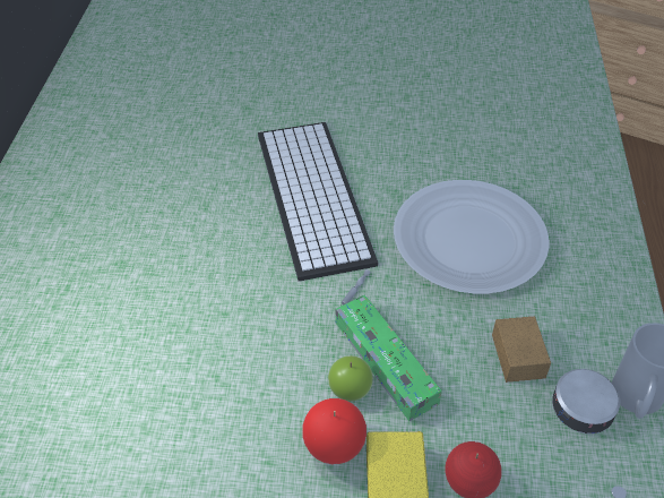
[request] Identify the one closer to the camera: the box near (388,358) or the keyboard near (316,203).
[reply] the box
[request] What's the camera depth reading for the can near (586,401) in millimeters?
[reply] 1077 mm
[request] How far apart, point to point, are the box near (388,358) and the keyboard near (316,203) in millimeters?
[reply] 341 mm
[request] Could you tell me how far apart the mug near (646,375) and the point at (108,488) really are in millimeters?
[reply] 708 mm
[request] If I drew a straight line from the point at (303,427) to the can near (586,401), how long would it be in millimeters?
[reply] 380 mm
